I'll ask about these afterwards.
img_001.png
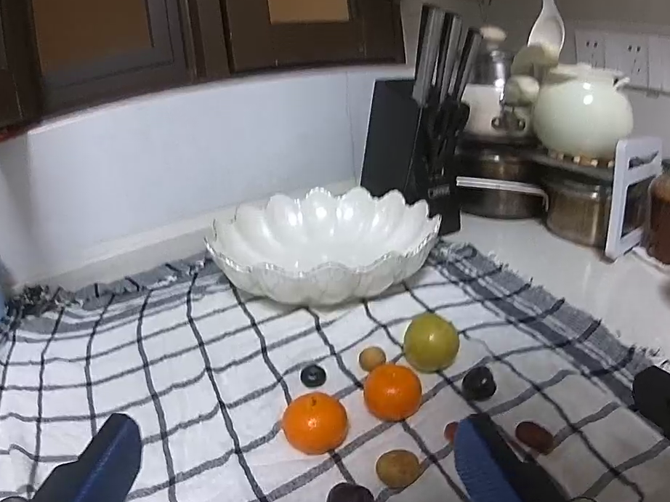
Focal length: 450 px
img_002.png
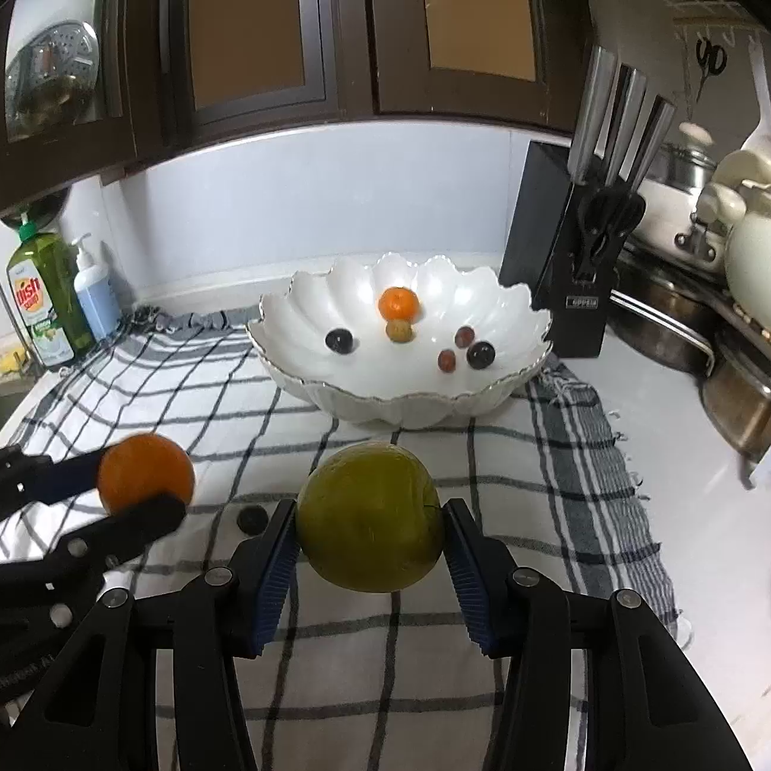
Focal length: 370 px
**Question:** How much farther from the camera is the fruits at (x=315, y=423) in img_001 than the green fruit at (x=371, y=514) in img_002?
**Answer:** 20 cm

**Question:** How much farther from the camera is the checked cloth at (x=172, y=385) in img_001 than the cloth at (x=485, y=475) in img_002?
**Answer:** 14 cm

